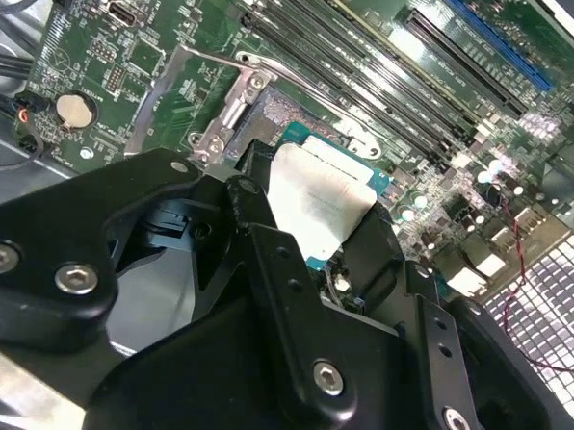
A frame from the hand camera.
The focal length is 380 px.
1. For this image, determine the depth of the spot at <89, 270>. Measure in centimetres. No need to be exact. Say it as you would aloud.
Seven centimetres.
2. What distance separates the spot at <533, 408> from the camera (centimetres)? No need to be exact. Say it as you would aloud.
Nine centimetres.
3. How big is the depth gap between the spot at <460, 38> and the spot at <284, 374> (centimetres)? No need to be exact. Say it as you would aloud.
Fourteen centimetres.
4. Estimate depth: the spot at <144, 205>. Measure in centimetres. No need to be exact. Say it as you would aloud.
Nine centimetres.
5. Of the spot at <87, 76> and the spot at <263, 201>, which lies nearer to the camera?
The spot at <263, 201>.
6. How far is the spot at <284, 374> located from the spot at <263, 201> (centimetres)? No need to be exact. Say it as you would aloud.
Six centimetres.
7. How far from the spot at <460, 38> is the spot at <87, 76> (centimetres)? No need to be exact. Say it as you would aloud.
Twenty-one centimetres.
